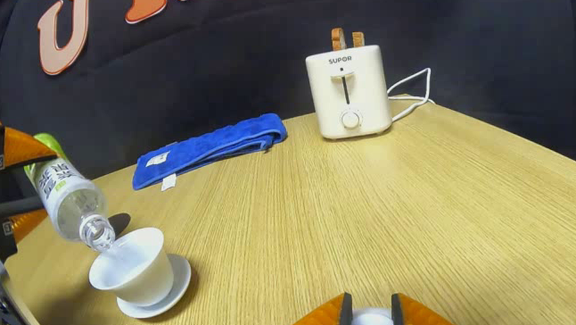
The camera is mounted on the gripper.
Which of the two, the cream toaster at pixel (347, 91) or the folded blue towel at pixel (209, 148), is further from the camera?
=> The folded blue towel
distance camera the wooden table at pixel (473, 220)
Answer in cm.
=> 18.9 cm
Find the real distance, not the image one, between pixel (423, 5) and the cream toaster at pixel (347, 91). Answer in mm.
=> 433 mm
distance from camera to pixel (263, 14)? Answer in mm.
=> 584 mm
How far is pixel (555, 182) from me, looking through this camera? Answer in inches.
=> 7.4 in
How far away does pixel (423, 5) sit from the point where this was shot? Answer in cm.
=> 57.5 cm
